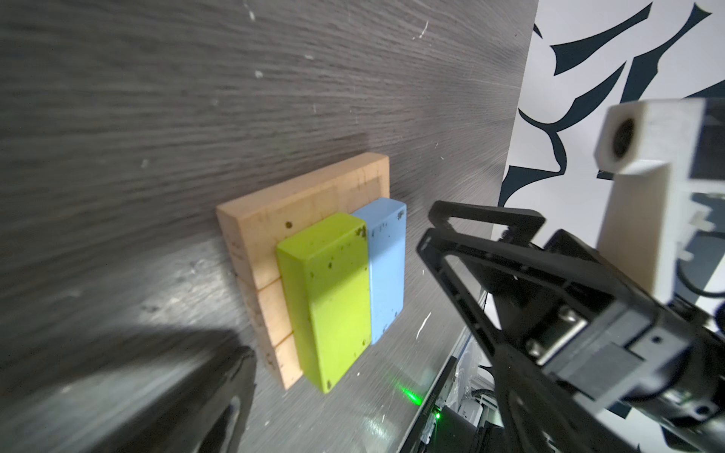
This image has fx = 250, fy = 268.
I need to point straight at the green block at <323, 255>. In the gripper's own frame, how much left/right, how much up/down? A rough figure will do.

Move 1 centimetre to the left and 4 centimetres up.

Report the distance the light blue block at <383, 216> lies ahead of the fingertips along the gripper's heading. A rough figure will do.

Roughly 3 centimetres.

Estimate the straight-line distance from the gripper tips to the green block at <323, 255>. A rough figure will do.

Roughly 4 centimetres.

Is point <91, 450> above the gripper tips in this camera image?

No.

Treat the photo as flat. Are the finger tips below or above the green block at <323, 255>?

The finger tips appear below the green block at <323, 255> in the photo.

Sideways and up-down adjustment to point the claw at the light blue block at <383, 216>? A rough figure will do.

Right: 1 centimetre; up: 4 centimetres.

